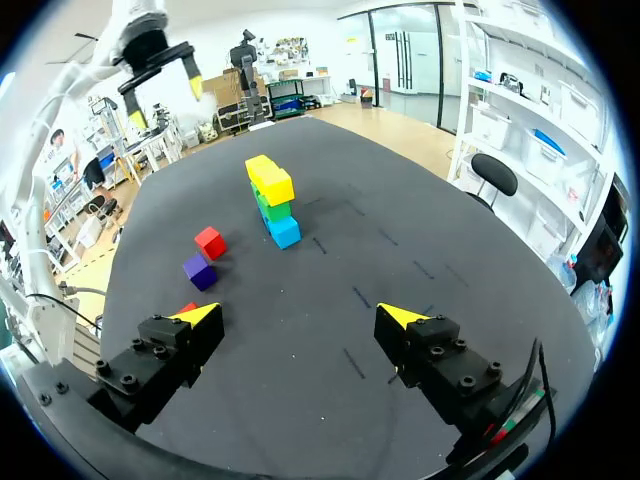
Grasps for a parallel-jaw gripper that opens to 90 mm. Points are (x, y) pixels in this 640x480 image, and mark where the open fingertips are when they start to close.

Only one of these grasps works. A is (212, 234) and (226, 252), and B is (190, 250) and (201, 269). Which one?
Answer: A

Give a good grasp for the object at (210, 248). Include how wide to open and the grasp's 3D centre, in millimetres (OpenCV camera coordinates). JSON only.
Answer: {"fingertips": [[188, 253], [240, 242]], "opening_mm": 86, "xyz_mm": [-132, 22, 280]}

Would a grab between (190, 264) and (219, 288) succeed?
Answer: Yes

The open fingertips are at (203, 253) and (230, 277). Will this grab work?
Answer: No

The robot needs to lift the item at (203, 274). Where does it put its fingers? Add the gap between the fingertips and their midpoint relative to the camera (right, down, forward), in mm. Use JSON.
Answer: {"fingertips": [[188, 287], [218, 264]], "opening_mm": 53, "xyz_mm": [-133, 55, 247]}

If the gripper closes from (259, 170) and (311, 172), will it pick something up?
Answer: No

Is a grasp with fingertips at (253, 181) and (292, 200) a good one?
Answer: No

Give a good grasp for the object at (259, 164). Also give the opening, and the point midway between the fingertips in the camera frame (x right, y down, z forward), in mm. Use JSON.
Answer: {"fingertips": [[245, 200], [294, 180]], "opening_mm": 71, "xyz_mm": [-47, -56, 272]}

